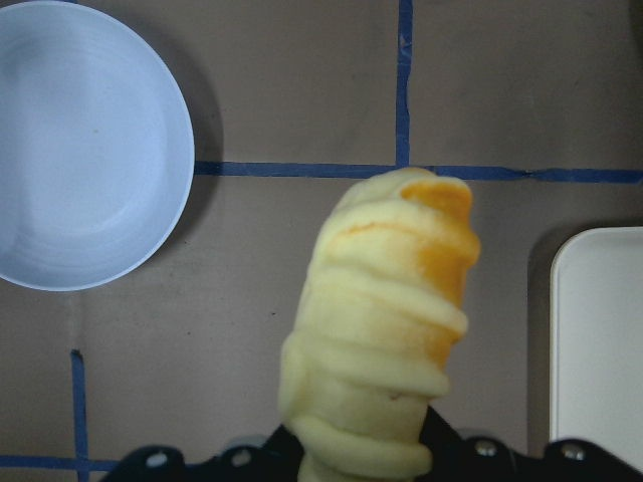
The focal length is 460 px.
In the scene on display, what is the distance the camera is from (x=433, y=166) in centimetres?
34.3

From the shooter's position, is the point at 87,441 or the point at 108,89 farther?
the point at 87,441

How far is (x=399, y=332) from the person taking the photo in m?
0.117

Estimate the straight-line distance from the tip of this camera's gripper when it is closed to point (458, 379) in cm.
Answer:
22.5

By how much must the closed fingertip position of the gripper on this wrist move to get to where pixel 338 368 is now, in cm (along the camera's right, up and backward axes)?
(-0.8, 2.8, 4.5)

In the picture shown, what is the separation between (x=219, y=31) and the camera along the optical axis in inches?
13.31

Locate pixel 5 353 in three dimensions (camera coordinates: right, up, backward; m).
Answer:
(-0.255, -0.092, -0.365)

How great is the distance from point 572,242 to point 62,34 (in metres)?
0.398

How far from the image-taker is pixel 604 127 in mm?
337

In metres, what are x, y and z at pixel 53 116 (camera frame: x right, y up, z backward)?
(-0.205, 0.090, -0.346)

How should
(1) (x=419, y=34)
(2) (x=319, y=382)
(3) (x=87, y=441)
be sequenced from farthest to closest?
(3) (x=87, y=441)
(1) (x=419, y=34)
(2) (x=319, y=382)

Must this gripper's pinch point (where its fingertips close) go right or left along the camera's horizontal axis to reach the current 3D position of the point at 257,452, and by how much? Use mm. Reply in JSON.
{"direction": "left", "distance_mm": 28}

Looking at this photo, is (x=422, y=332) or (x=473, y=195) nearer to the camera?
(x=422, y=332)

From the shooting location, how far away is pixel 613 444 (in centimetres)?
35.9

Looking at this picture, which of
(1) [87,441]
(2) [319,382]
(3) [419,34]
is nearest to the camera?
(2) [319,382]

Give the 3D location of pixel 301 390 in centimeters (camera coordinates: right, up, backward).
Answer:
(-0.7, -3.9, -11.9)

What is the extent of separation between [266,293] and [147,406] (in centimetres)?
13.2

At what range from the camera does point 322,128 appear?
0.342 meters

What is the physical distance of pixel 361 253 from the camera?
0.124m

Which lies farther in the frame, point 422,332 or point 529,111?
point 529,111

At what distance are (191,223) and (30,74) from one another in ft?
0.526

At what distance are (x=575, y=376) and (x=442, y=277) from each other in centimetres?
29.9

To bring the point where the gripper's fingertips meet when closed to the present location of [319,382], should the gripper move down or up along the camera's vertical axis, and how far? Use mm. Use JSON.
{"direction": "up", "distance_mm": 24}

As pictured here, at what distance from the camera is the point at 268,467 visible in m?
0.106

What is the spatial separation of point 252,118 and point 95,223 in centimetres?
14.4

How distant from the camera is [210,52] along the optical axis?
0.340 m

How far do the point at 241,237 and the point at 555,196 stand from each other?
0.236 metres
